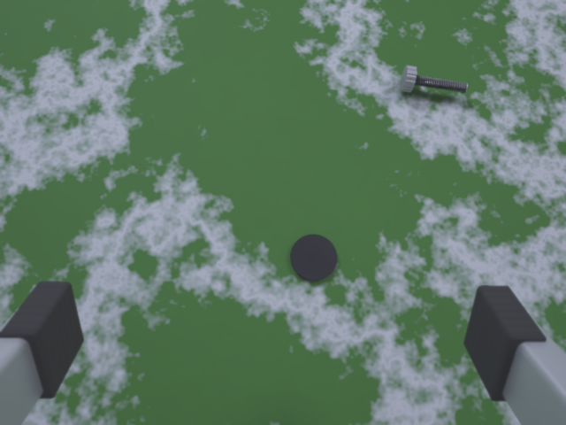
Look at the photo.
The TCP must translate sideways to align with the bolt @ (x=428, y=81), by 0.071 m to the right.
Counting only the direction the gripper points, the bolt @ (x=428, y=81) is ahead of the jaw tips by 0.119 m.
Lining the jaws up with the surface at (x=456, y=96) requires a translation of 0.087 m to the right and 0.031 m up.
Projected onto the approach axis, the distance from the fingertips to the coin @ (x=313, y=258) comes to 0.062 m.
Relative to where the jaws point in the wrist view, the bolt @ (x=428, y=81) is 0.039 m up.
